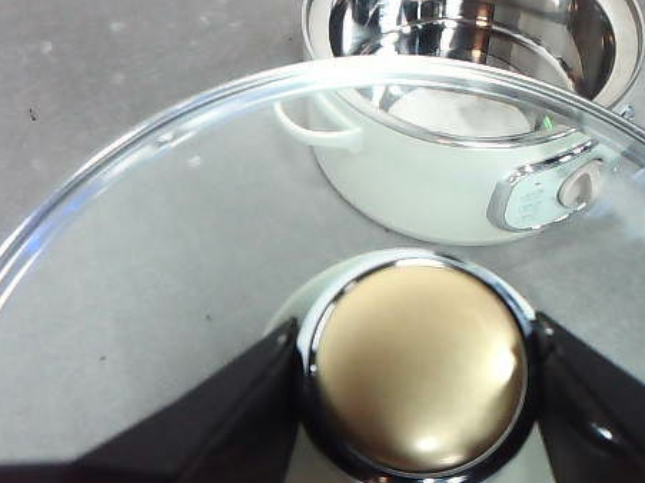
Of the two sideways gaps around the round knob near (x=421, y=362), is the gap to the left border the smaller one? no
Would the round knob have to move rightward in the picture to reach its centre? no
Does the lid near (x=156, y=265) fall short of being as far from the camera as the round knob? no
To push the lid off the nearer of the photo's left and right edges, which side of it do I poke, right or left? right
